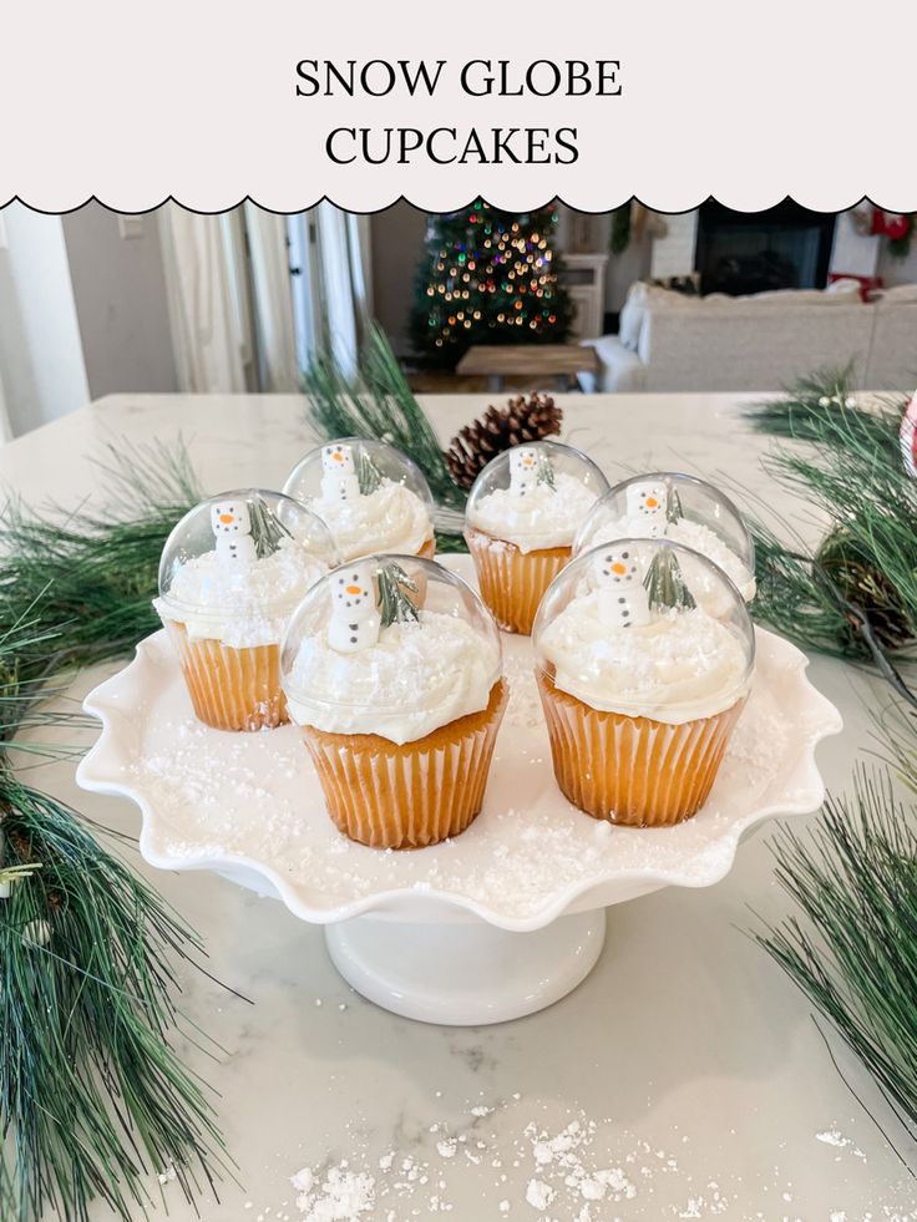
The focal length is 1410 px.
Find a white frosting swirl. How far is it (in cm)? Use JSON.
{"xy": [395, 680], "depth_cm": 44.1}
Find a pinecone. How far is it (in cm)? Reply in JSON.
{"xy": [501, 434], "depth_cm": 73.3}
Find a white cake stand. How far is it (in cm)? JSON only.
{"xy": [464, 887], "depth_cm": 42.2}
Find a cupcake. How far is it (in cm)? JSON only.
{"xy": [396, 698], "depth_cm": 43.9}
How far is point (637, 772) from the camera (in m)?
0.445
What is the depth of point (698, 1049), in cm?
42.2
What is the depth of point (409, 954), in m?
0.438
